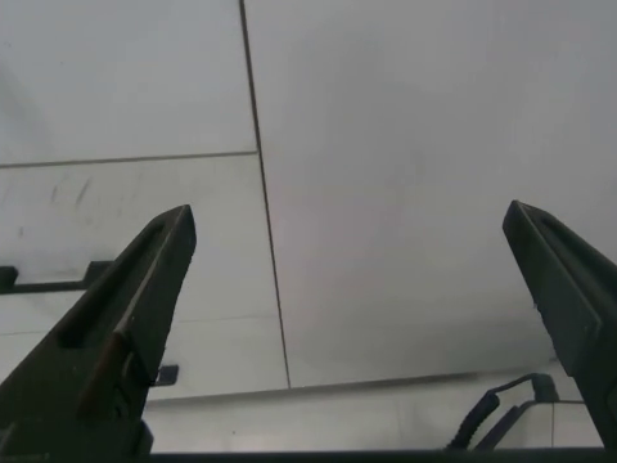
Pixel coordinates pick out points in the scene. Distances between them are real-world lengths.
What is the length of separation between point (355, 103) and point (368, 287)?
0.22m

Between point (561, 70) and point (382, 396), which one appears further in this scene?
point (382, 396)

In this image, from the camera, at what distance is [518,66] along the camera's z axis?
23.9 centimetres

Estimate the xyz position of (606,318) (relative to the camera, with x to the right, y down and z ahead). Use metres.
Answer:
(0.060, 0.017, 0.082)

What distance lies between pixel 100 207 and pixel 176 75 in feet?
0.42

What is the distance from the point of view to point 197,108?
0.807 ft

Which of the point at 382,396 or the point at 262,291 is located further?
the point at 382,396

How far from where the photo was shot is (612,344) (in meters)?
0.08

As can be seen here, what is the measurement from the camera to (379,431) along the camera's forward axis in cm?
66.4

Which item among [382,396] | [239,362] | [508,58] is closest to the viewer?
[508,58]

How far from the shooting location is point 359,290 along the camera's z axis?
16.63 inches

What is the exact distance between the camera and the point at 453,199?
326 mm

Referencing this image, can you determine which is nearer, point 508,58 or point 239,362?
point 508,58

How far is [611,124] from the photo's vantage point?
0.28m

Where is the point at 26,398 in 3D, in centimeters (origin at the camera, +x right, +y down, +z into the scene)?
(-4.6, 2.7, 6.8)

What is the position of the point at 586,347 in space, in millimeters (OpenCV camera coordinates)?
(59, 25, 87)

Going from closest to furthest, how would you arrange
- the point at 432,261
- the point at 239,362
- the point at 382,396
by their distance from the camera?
the point at 432,261
the point at 239,362
the point at 382,396

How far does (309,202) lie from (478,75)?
14.1 cm

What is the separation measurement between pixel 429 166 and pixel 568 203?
0.14m

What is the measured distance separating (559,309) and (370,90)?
18.0 centimetres

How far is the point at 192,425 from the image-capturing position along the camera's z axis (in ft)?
2.20

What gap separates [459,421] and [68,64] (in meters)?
0.71

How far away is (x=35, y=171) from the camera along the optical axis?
10.79 inches
